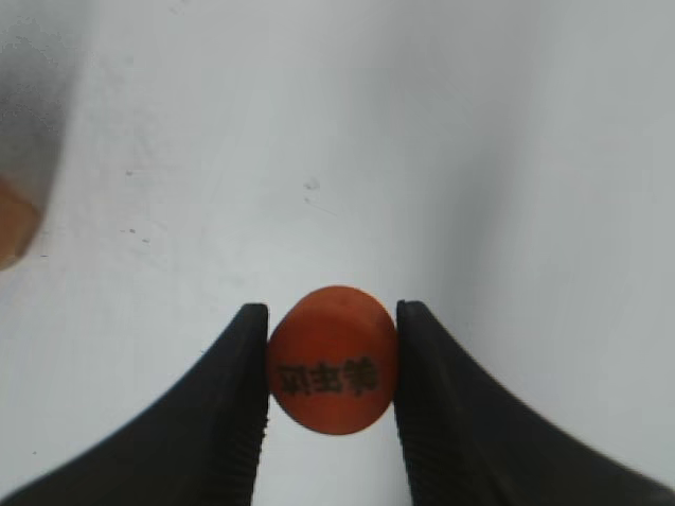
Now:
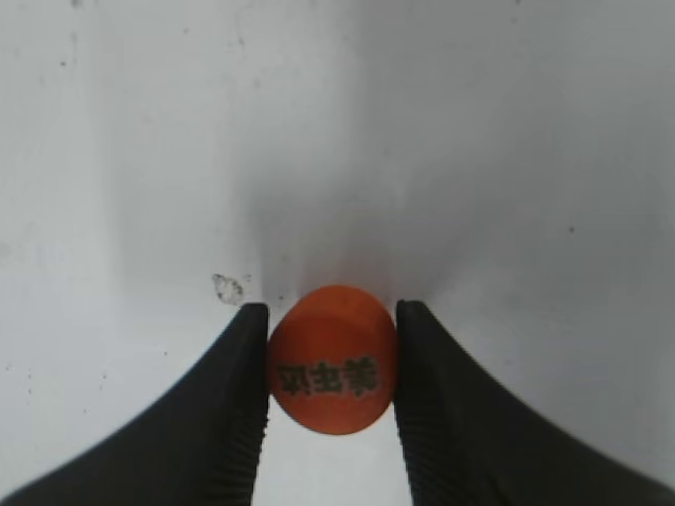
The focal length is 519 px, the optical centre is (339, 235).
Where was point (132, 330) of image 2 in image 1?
hidden
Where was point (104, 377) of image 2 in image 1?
hidden
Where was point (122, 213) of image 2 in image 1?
[300, 281]
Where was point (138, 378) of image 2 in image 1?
hidden
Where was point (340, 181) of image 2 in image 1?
[391, 290]
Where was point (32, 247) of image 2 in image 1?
[256, 285]
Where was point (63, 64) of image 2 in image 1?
[298, 220]
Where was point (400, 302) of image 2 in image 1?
on the gripper
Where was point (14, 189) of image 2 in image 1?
[258, 260]
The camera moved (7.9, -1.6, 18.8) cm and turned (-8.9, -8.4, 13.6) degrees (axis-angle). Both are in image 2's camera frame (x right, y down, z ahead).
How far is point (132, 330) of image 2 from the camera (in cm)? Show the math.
Same point in image 1: hidden, so can't triangulate
Depth ≈ 14.1 cm
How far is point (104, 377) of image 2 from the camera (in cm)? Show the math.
Same point in image 1: hidden, so can't triangulate
Depth ≈ 14.5 cm
